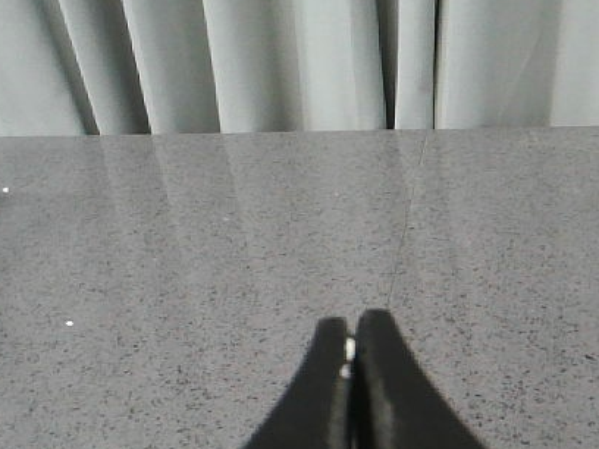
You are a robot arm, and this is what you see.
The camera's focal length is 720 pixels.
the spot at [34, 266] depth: 59.3 centimetres
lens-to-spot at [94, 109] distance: 84.0 centimetres
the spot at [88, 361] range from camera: 47.4 centimetres
